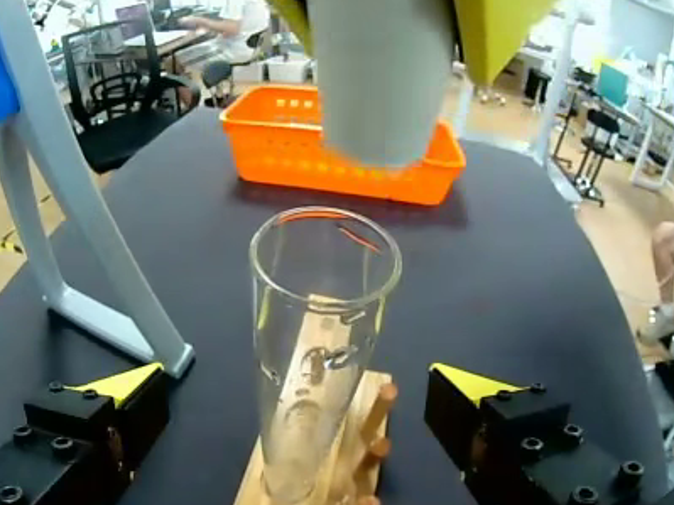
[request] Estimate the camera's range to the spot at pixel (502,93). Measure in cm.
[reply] 403.0 cm
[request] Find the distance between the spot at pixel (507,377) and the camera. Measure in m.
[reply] 0.262 m
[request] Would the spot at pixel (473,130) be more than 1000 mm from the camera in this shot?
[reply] yes
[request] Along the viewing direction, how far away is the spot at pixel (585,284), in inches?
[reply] 14.0 in
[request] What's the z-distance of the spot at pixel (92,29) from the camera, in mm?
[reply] 1047 mm
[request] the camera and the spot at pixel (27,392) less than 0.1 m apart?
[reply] no
